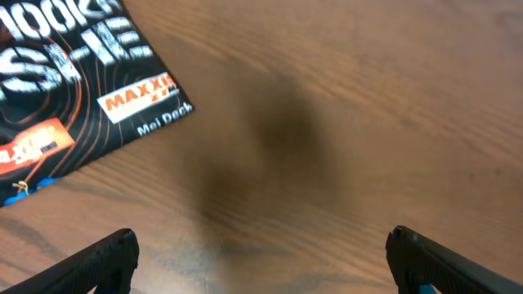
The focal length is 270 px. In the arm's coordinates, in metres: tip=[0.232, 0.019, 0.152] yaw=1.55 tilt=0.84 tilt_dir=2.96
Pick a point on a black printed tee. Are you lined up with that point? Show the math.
Black printed tee: at (66, 74)
Going straight down, the gripper lands at: (231, 245)
Gap right in the image ~ -0.162 m
Gap up in the image ~ 0.148 m
Image right, in the arm's axes = (cos(yaw), sin(yaw)) = (cos(1.55), sin(1.55)) = (0.021, 1.000)
Image up, in the arm's axes = (-sin(yaw), cos(yaw)) = (-1.000, 0.021)
Move = gap right * image right + gap up * image up = -0.162 * (0.021, 1.000) + 0.148 * (-1.000, 0.021) = (-0.151, -0.159) m
Target = tip + move = (0.232, 0.019) + (-0.151, -0.159) = (0.081, -0.140) m
Length of the move = sqrt((-0.151)**2 + (-0.159)**2) = 0.219 m
Lined up (within 0.02 m)? 0.219 >= 0.02, so no
